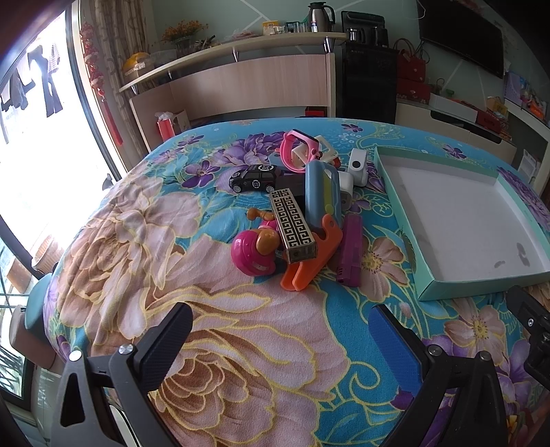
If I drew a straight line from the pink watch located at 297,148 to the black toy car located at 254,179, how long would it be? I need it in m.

0.067 m.

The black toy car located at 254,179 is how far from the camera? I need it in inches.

10.0 in.

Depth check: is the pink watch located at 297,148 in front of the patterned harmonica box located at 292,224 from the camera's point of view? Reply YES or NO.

NO.

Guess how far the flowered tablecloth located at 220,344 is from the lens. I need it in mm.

145 mm.

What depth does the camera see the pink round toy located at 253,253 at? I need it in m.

0.160 m.

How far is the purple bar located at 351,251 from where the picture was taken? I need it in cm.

17.9 cm.

